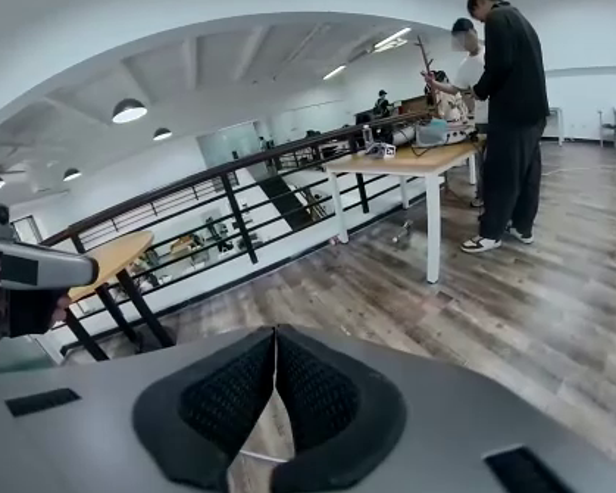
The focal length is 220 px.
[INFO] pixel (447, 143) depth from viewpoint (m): 1.33
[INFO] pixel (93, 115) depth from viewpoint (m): 3.43
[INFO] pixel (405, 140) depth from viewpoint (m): 1.46
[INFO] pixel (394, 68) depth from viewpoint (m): 4.92
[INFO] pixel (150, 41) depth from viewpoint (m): 1.01
